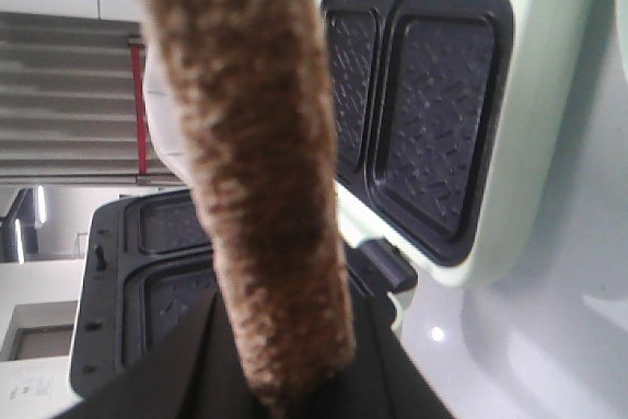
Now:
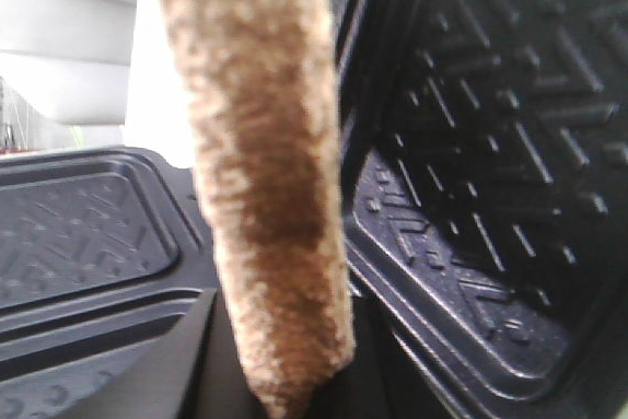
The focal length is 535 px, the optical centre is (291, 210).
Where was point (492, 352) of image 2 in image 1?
[441, 222]
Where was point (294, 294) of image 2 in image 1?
moved
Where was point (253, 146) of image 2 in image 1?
moved
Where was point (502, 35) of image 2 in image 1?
[429, 67]
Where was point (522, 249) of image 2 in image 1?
[445, 165]
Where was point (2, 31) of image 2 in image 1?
[171, 140]
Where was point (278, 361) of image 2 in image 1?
moved
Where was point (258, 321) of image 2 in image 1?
moved
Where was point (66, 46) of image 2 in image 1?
hidden
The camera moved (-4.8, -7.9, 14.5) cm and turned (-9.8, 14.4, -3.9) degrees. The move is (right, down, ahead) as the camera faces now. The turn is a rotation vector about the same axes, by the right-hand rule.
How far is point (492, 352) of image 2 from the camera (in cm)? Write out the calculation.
Match in image 1: (441, 222)
Lens distortion: small
With the camera's turn undone = (441, 222) rotated by (9.8, -14.4, 3.9) degrees = (305, 136)
Parallax in y = 136 − 352 = -216 px
Pixels from centre = 136 − 210 = -74 px
Depth = (focal length × move down − pixels from centre × move ahead) ÷ parallax = (535 × (-7.9) − (-74) × 14.5) ÷ (-216) = (-4226.5 − (-1073)) ÷ (-216) = -3153.5 ÷ (-216) = 14.6 cm
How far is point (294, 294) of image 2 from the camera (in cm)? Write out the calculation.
Match in image 1: it moved, so can't triangulate
Depth ≈ 7.5 cm
